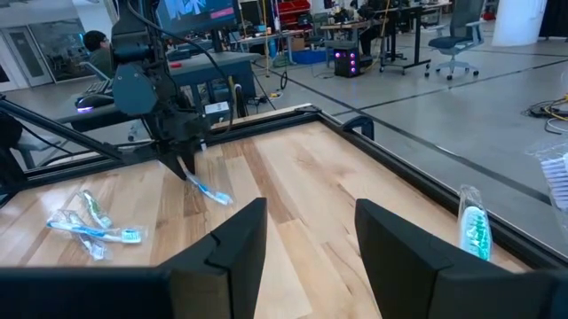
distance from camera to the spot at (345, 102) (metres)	3.649
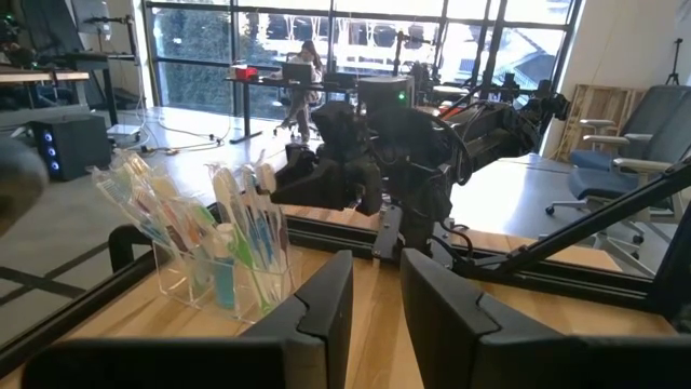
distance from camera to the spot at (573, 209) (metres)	3.042
